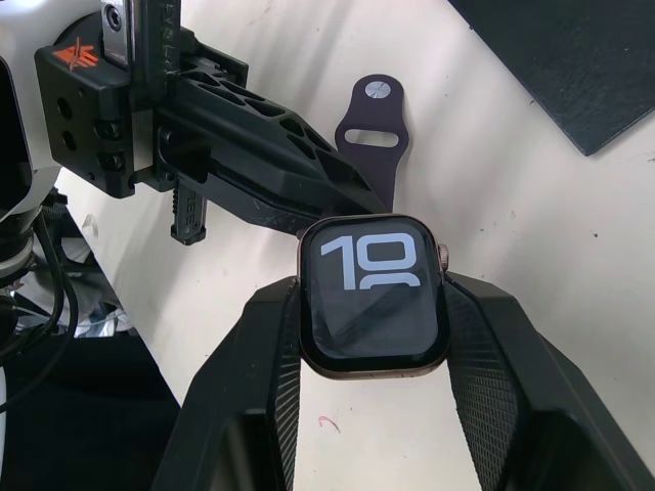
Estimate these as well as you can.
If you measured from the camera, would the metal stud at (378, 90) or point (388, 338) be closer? It looks like point (388, 338) is nearer.
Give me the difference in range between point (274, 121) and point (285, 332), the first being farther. Something like 0.034 m.
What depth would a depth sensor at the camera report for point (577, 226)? Roughly 0.124 m from the viewpoint.
